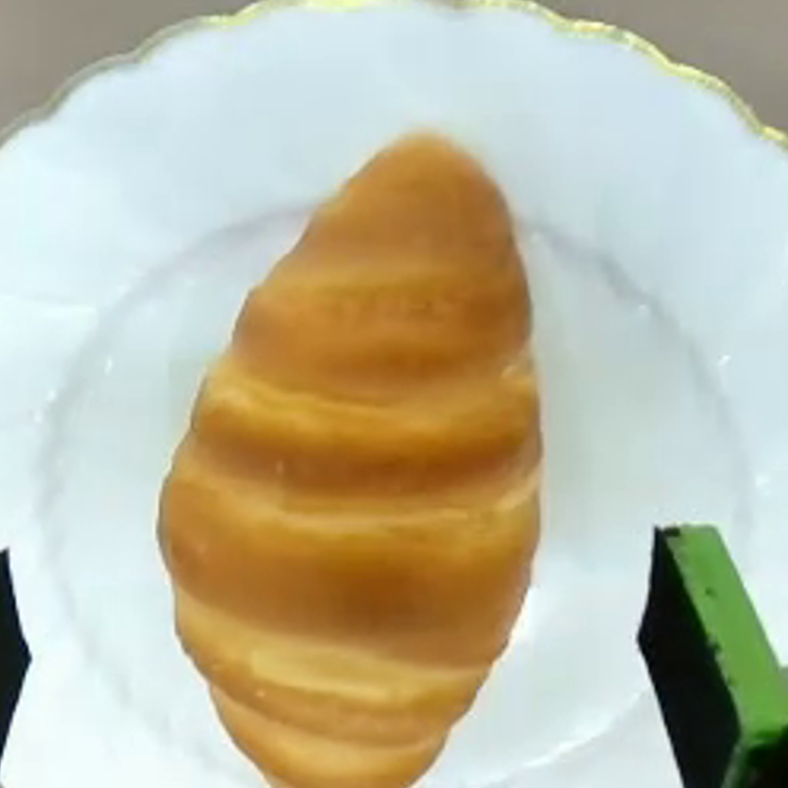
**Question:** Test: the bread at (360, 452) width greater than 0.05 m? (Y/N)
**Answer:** Y

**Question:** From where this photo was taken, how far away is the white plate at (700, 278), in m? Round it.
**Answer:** 0.20

